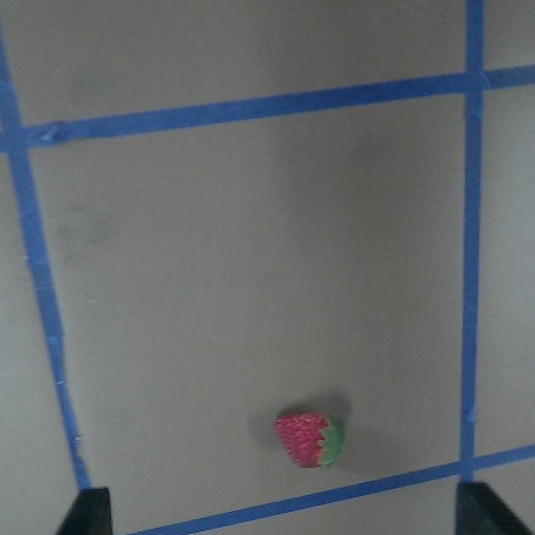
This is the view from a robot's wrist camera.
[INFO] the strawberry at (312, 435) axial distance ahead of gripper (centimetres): 15.4
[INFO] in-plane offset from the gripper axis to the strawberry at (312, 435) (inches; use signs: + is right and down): [1.1, 1.5]
